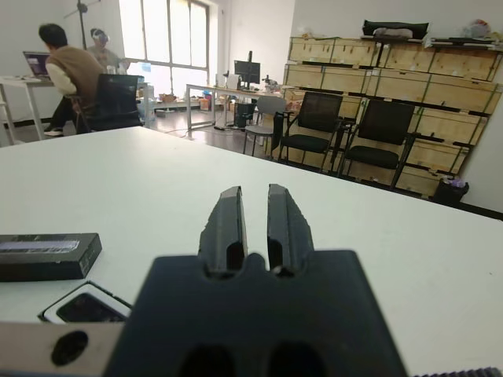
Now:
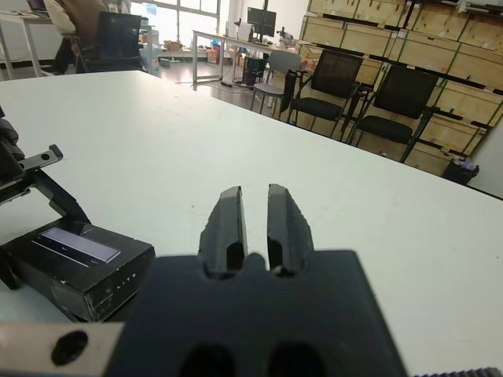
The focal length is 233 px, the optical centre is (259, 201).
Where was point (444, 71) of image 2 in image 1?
[419, 100]
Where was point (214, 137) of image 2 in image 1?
[213, 182]
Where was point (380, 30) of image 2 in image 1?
[355, 70]
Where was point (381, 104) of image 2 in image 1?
[365, 134]
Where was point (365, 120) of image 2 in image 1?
[353, 150]
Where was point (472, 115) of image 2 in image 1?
[453, 136]
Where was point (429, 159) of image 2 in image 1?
[419, 181]
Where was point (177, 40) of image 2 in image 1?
[171, 93]
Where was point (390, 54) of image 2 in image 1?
[367, 90]
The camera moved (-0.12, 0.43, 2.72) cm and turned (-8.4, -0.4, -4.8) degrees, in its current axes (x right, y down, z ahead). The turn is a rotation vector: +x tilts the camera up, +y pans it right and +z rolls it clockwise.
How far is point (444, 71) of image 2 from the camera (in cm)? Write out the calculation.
Match in image 1: (419, 100)
Lens distortion: small
With the camera's turn undone = (419, 100) rotated by (8.4, 0.4, 4.8) degrees = (444, 71)
Disparity in x = 444 - 444 = 0 px, too small to triangulate
Depth by eye ~ 205.9 cm
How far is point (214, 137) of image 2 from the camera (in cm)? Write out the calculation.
Match in image 1: (213, 182)
Lens distortion: small
With the camera's turn undone = (213, 182) rotated by (8.4, 0.4, 4.8) degrees = (217, 143)
Disparity in y = 143 - 137 = 6 px, too small to triangulate
Depth by eye ~ 48.2 cm
